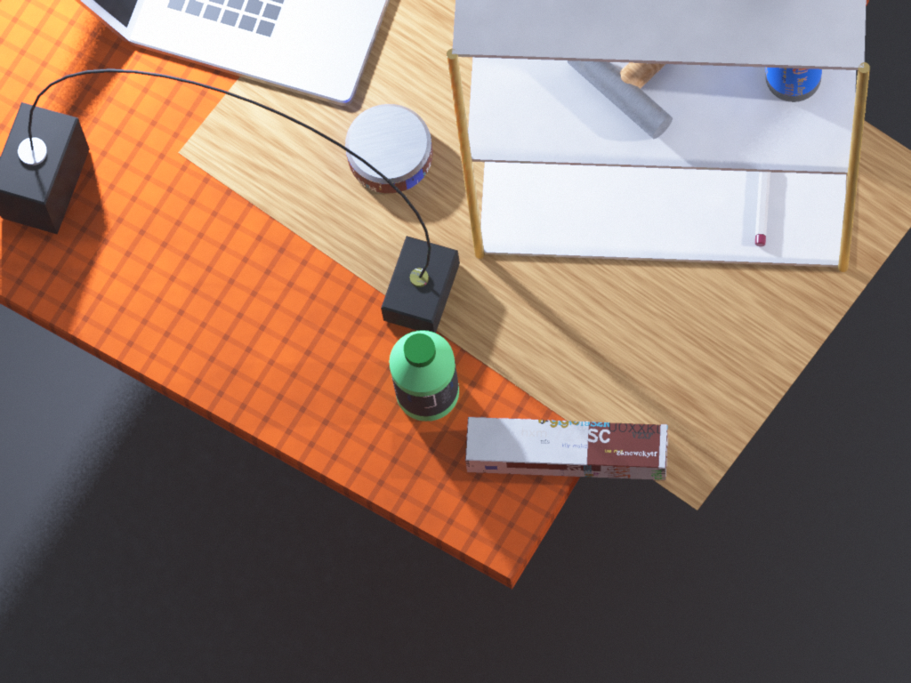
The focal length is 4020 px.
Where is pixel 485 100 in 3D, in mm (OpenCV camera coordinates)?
(28, -224, 3738)

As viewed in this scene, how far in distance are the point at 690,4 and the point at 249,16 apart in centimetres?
68.5

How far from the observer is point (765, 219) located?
3.94m

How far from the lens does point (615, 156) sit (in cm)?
371.2

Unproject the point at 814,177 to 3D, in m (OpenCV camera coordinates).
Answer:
(0.353, -0.162, 3.956)

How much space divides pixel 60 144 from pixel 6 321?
84.2 centimetres

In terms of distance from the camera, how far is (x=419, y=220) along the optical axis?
3.79m

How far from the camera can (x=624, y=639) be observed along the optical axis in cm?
457.1

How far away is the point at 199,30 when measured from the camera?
4039mm

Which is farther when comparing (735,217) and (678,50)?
(735,217)

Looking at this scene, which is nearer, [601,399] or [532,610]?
[601,399]

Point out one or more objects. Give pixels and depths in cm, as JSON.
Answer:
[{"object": "can", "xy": [390, 148], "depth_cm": 396.0}, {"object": "pencil", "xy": [762, 209], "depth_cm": 393.8}]

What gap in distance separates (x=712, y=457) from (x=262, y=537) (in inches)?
35.50

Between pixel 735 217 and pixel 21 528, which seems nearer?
pixel 735 217

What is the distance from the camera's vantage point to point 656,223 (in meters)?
3.95

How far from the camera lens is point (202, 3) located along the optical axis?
4047mm

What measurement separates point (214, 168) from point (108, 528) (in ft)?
2.53

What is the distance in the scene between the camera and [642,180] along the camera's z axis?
3965mm
